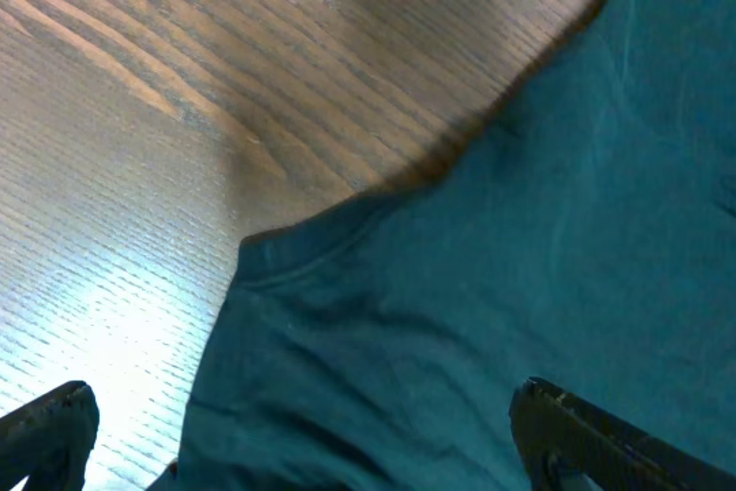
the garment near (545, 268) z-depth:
25 centimetres
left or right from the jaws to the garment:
right
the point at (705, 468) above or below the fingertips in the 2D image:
below
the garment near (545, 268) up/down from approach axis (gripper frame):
down: 5 centimetres
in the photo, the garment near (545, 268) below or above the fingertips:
above
